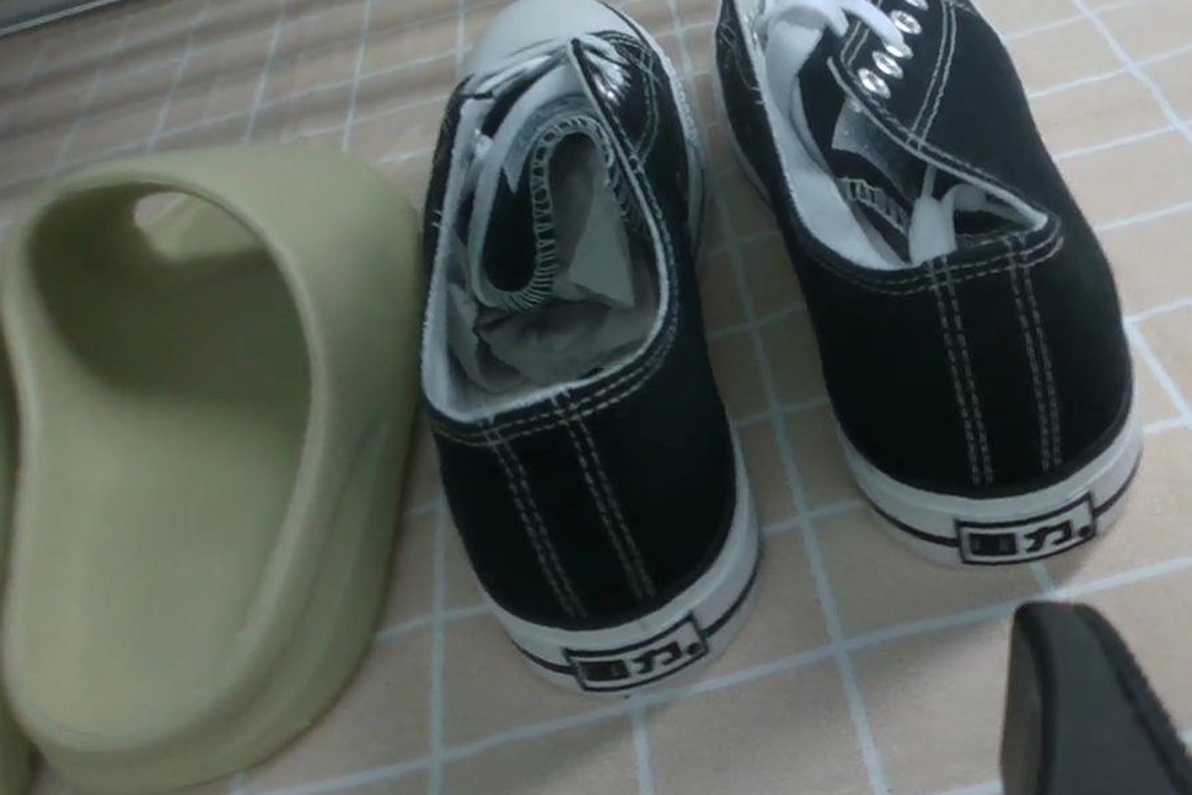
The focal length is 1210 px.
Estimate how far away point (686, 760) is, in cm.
26.5
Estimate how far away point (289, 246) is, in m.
0.336
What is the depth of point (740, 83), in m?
0.339
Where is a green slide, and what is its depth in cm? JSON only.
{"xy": [216, 266], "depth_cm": 42.8}
